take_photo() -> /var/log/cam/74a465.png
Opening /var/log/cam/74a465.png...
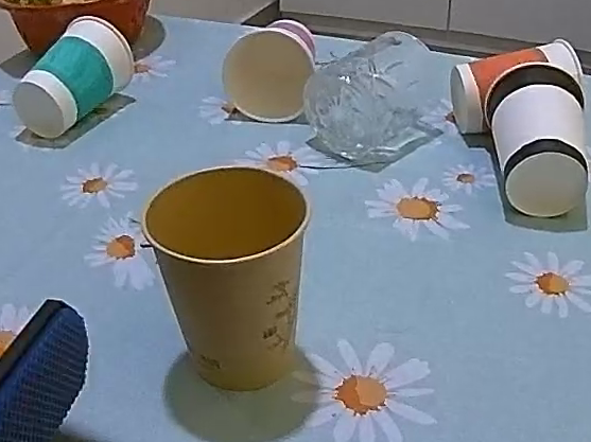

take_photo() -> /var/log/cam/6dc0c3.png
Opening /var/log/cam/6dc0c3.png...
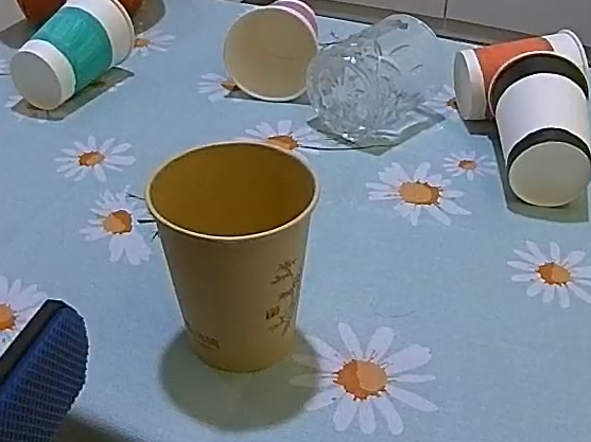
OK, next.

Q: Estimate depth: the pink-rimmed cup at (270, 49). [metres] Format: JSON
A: {"value_m": 0.500}
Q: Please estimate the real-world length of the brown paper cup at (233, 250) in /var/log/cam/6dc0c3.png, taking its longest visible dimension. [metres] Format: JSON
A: {"value_m": 0.104}
